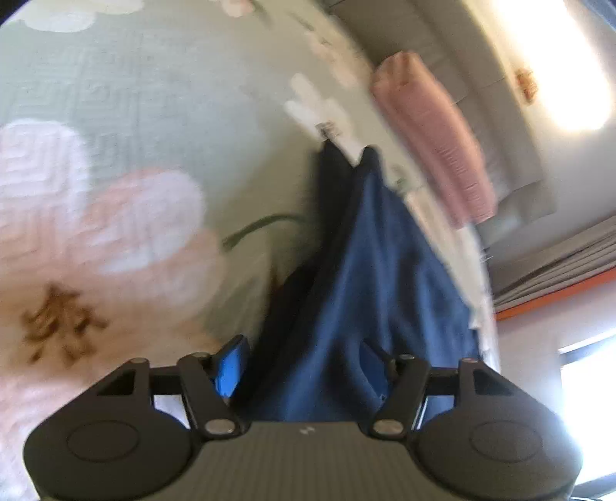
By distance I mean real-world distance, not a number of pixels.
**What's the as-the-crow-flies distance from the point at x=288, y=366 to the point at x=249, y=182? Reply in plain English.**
The point at x=288, y=366 and the point at x=249, y=182 are 14.7 cm apart.

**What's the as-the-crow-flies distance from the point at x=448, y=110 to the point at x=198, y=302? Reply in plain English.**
The point at x=448, y=110 and the point at x=198, y=302 are 86.6 cm apart.

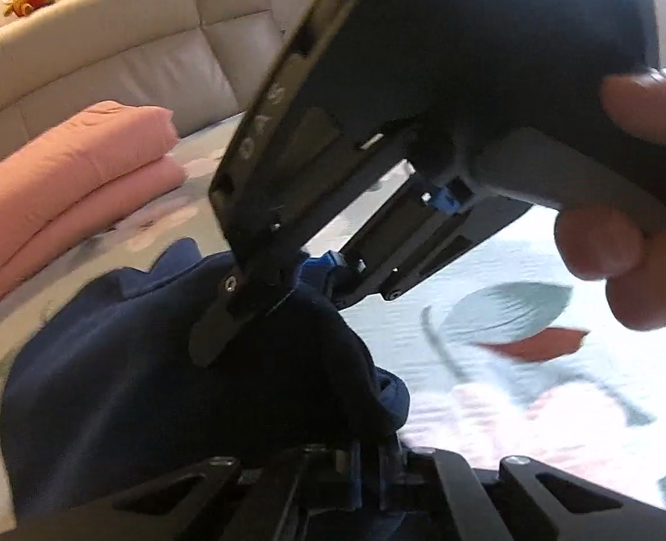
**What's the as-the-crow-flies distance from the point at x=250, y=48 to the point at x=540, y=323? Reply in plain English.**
The point at x=250, y=48 and the point at x=540, y=323 are 146.8 cm apart.

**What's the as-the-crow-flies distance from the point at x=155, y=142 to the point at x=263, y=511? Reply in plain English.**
The point at x=155, y=142 and the point at x=263, y=511 are 86.8 cm apart.

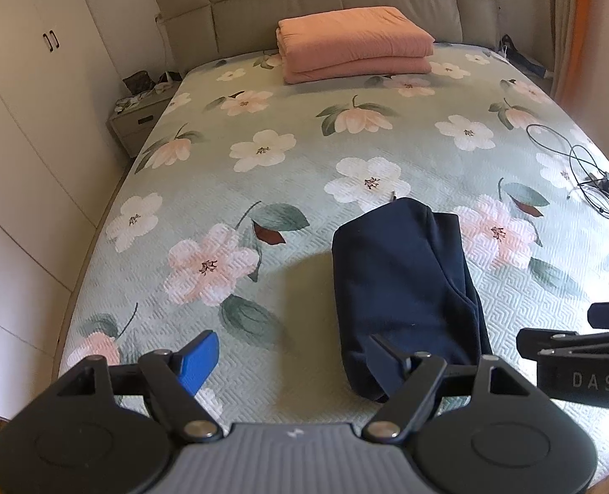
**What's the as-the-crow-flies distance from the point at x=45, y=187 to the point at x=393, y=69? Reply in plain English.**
The point at x=45, y=187 and the point at x=393, y=69 are 167.8 cm apart.

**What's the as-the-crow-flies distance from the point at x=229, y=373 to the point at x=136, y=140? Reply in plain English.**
The point at x=229, y=373 and the point at x=136, y=140 are 174.1 cm apart.

